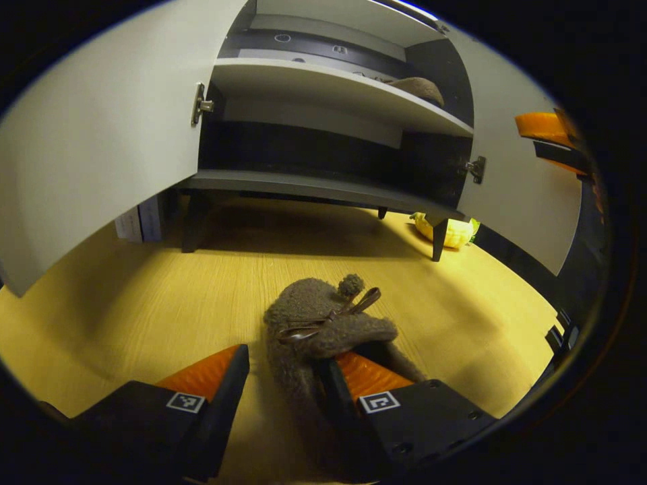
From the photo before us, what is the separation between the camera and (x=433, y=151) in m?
0.423

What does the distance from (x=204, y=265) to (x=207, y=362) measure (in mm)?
197

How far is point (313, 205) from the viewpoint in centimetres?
62.1

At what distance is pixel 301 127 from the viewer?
471 millimetres

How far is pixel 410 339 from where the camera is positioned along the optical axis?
0.717 feet

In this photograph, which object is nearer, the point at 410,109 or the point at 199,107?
the point at 199,107

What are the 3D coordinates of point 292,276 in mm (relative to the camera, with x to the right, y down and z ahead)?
(-41, 53, 288)

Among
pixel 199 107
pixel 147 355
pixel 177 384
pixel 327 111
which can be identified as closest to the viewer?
pixel 177 384

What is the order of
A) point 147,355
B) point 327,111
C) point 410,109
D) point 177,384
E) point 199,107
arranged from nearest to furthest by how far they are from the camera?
point 177,384
point 147,355
point 199,107
point 410,109
point 327,111

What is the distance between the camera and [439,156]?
40.7 cm

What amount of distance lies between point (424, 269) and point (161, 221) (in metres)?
0.481

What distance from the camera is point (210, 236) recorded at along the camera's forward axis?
0.339 meters

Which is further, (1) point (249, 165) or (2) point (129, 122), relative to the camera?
(1) point (249, 165)

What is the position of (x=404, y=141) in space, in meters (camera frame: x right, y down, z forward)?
(0.247, -0.322, 0.528)

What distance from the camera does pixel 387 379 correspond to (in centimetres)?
9.0

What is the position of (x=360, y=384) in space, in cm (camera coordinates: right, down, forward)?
(2.4, 8.2, 8.7)

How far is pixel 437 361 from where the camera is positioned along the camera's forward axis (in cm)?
18.8

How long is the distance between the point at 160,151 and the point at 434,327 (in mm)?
371

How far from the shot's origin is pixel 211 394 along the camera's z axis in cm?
6.7

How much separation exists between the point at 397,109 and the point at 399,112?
0.077ft

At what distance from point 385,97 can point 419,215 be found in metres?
0.389

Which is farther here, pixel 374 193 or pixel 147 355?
pixel 374 193

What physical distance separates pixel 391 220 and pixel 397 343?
49.2 centimetres
